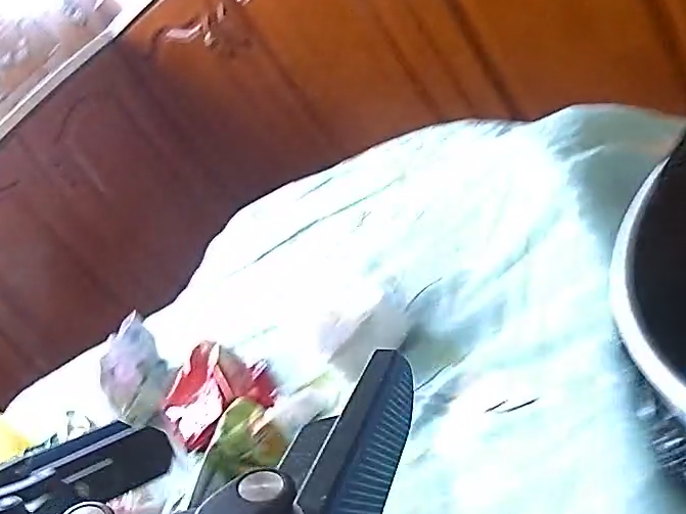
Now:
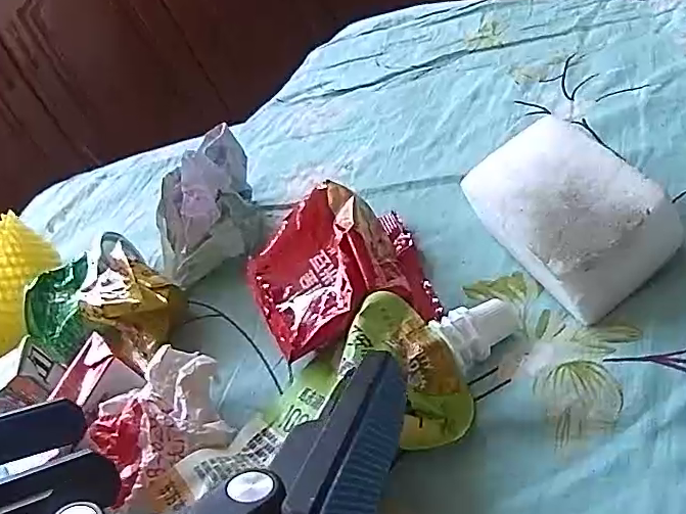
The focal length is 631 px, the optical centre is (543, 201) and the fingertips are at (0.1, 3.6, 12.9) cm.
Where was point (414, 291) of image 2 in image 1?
[263, 396]
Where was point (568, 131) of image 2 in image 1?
[366, 265]
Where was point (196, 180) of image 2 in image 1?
[120, 357]
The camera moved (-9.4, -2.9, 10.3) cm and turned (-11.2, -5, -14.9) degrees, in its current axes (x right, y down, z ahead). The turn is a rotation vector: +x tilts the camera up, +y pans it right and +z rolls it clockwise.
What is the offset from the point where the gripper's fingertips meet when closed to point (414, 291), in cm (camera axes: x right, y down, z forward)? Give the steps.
Same point in image 1: (263, 396)
Lens distortion: too large to triangulate
Depth ≈ 23.7 cm
Right of the camera = (x − centre x) × depth ÷ focal length = (414 − 543) × 23.7 ÷ 631 = -4.8 cm
Down from the camera = (y − centre y) × depth ÷ focal length = (291 − 201) × 23.7 ÷ 631 = 3.4 cm
From the fingertips = (right, down, depth) − fingertips = (-4.8, 3.4, 23.7) − (0.1, 3.6, 12.9) = (-4.9, -0.2, 10.8) cm
Between the fingers? no
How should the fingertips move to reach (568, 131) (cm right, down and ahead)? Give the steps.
Same point in image 1: (366, 265)
Lens distortion: too large to triangulate
Depth ≈ 24.6 cm
Right of the camera = (x − centre x) × depth ÷ focal length = (568 − 543) × 24.6 ÷ 631 = 1.0 cm
Down from the camera = (y − centre y) × depth ÷ focal length = (131 − 201) × 24.6 ÷ 631 = -2.7 cm
From the fingertips = (right, down, depth) − fingertips = (1.0, -2.7, 24.6) − (0.1, 3.6, 12.9) = (0.9, -6.3, 11.7) cm
Between the fingers? no
